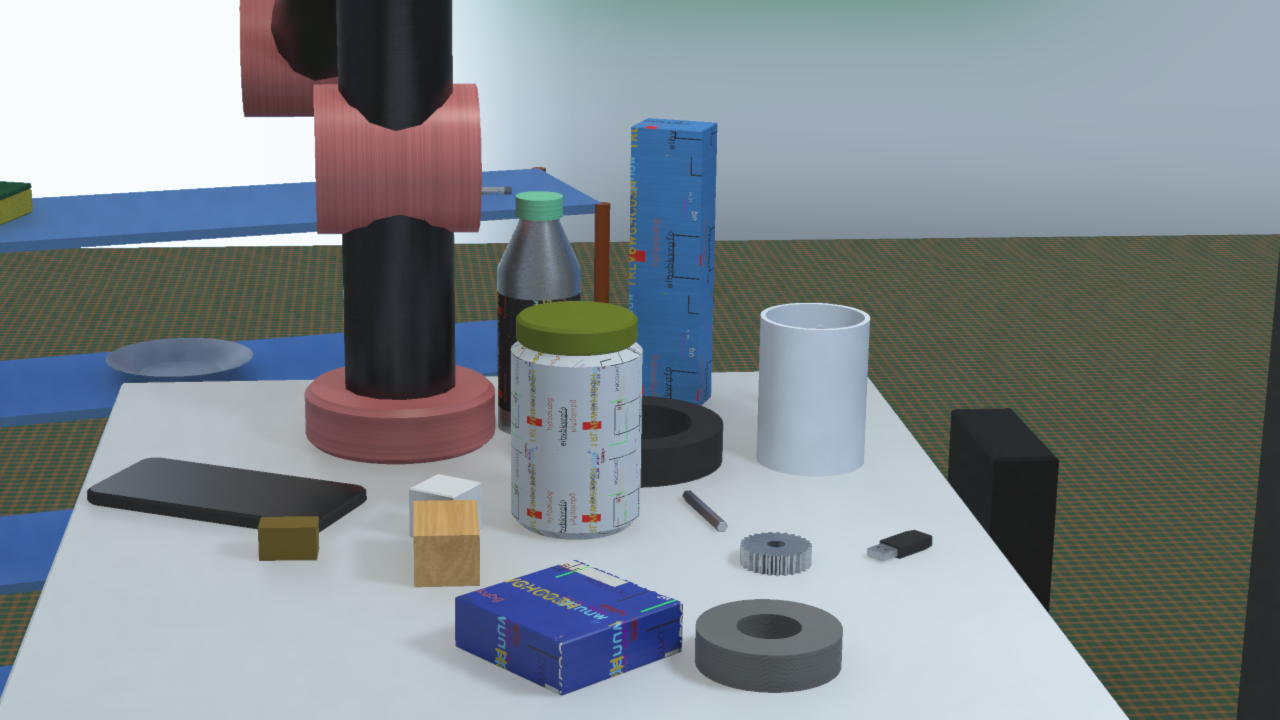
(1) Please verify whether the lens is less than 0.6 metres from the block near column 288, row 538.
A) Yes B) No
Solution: B
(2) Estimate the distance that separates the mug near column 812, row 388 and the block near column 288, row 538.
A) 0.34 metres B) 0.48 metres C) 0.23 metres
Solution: A
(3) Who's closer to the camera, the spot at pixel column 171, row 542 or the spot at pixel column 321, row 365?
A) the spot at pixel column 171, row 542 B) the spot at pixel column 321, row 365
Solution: A
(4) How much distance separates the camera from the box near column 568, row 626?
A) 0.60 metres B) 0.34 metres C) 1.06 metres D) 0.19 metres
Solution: C
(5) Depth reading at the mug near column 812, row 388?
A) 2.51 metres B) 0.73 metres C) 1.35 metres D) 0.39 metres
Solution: C
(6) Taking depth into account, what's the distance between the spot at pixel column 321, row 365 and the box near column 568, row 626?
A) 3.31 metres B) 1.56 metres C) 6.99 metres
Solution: B
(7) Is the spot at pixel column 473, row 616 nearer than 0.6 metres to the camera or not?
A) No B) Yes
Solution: A
